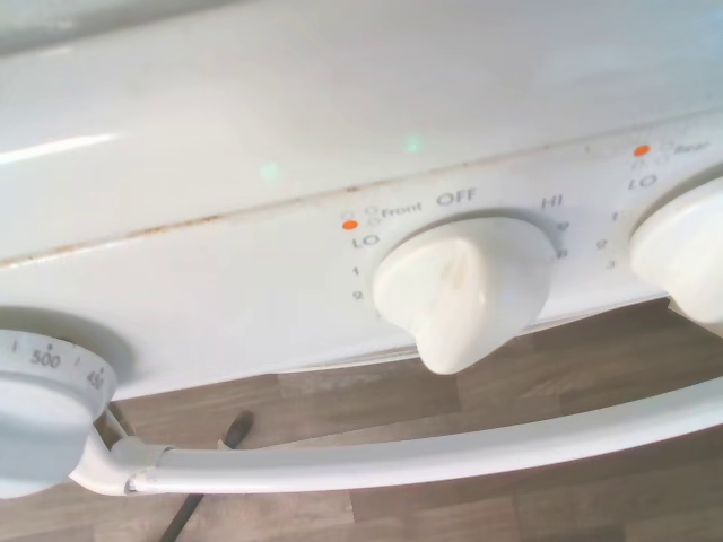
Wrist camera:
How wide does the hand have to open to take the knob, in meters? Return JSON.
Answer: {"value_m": 0.048}
